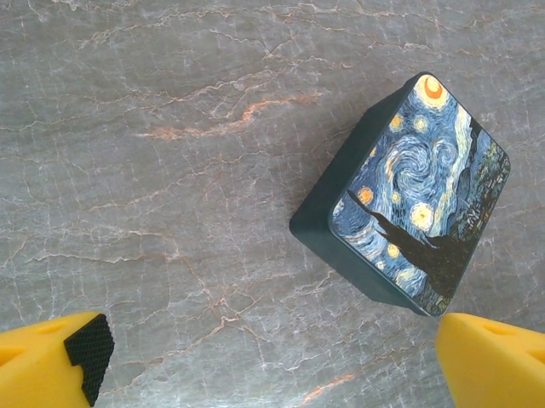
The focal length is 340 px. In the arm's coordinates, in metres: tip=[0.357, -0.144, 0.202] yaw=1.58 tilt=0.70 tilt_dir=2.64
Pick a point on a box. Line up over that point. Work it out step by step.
Box: at (417, 200)
Going straight down, the gripper lands at: (184, 280)
Offset right in the picture ≈ 0.169 m
Offset up in the picture ≈ 0.062 m
Picture right, in the arm's axes = (cos(yaw), sin(yaw)) = (cos(1.58), sin(1.58)) = (-0.009, 1.000)
Picture up, in the arm's axes = (-sin(yaw), cos(yaw)) = (-1.000, -0.009)
Move = offset right * picture right + offset up * picture up = 0.169 * (-0.009, 1.000) + 0.062 * (-1.000, -0.009) = (-0.064, 0.168) m
Goal = tip + move = (0.357, -0.144) + (-0.064, 0.168) = (0.293, 0.024) m
Length of the move = sqrt((-0.064)^2 + 0.168^2) = 0.180 m
Lined up to begin with (within 0.02 m)? 0.180 >= 0.02, so no
